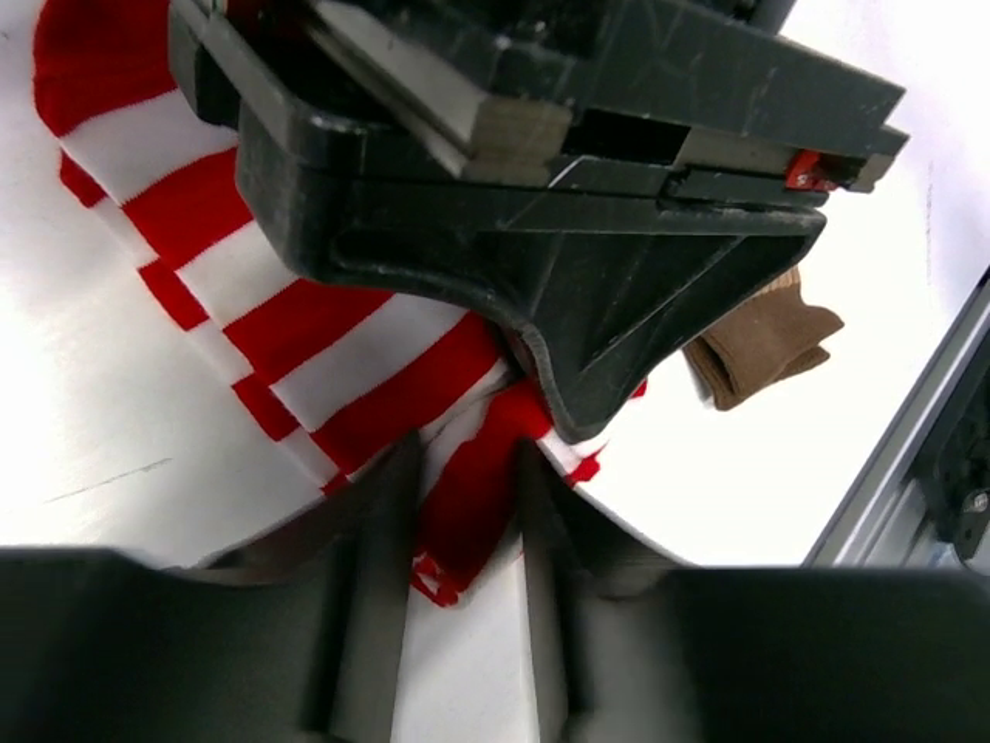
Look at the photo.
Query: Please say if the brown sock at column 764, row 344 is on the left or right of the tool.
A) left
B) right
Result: B)
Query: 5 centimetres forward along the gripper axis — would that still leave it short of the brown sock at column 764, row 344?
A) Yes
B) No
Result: A)
